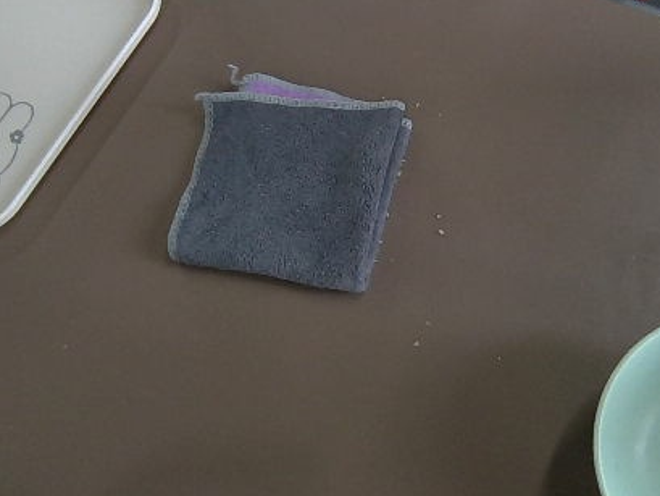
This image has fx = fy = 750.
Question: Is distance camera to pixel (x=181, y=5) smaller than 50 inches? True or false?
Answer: true

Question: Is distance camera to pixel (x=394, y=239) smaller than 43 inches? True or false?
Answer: true

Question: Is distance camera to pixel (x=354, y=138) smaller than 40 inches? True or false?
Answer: true

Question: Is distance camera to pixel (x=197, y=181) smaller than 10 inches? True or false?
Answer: false

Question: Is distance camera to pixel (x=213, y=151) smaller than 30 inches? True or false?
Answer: true

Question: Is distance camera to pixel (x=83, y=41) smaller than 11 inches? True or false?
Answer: false

